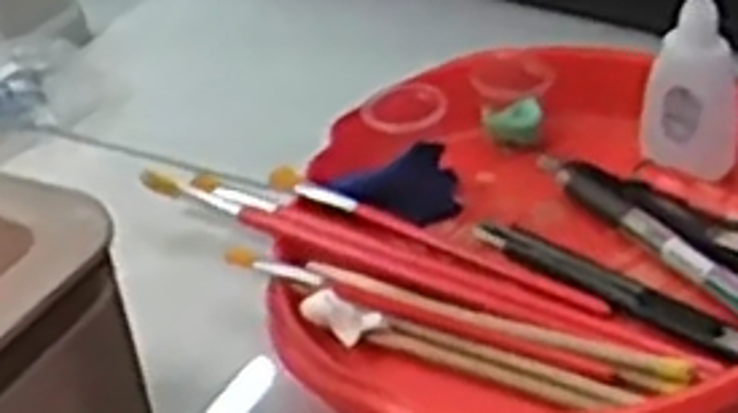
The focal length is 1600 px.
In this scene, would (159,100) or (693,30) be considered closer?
(693,30)

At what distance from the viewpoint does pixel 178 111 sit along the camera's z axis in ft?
2.63

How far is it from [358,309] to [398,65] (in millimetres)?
247

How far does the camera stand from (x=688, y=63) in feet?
2.22

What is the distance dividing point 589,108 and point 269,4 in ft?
0.70

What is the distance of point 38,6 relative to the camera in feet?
2.69

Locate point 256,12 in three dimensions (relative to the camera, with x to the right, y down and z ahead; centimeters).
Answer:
(-6.0, -10.4, 86.5)

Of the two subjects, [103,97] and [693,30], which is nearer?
[693,30]

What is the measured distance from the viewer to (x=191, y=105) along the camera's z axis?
0.81 m

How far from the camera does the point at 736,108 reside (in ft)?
2.27

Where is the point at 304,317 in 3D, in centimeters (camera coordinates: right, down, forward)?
(-2.5, 4.4, 63.7)

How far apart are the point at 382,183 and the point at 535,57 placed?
11.1 centimetres

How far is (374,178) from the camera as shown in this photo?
2.236 ft

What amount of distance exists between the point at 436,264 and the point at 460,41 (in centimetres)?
23.9

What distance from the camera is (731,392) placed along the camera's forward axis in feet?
1.93

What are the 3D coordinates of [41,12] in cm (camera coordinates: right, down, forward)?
(-16.4, -9.8, 82.1)

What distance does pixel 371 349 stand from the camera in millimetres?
624

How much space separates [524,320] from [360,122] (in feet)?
0.43

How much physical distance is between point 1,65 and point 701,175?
1.123 feet

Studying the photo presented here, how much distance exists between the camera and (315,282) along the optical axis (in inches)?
25.55
